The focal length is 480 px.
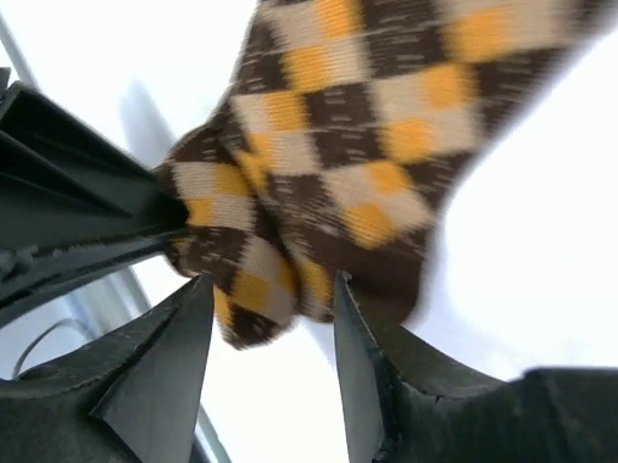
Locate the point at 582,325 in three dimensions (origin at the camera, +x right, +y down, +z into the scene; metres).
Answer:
(0.083, 0.029, 0.148)

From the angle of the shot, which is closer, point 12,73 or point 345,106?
point 345,106

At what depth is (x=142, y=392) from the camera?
0.081m

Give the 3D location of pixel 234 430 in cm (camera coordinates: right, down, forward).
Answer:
(-4.5, 12.0, 28.8)

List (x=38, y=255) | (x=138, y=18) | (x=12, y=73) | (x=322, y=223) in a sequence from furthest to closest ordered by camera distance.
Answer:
(x=12, y=73) → (x=138, y=18) → (x=322, y=223) → (x=38, y=255)

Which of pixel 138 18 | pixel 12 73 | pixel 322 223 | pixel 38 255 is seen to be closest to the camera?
pixel 38 255

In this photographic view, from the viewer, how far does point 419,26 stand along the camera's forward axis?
12.5 cm

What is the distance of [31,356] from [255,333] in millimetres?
343

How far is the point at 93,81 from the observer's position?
0.216 metres

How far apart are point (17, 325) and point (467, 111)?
16.25 inches

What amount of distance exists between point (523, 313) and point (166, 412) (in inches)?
4.53

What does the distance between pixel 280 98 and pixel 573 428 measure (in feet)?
0.437

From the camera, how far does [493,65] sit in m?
0.124

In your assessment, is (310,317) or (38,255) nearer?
(38,255)

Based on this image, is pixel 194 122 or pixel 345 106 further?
pixel 194 122

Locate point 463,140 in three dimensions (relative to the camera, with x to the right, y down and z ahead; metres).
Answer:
(0.044, -0.026, 0.138)

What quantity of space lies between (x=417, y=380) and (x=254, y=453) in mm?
248

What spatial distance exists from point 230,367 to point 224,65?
160 millimetres

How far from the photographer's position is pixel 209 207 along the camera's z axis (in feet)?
0.558

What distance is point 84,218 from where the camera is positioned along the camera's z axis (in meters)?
0.156

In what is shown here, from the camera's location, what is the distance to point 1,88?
0.142m

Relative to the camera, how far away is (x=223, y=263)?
17.0 cm

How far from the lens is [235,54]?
169mm
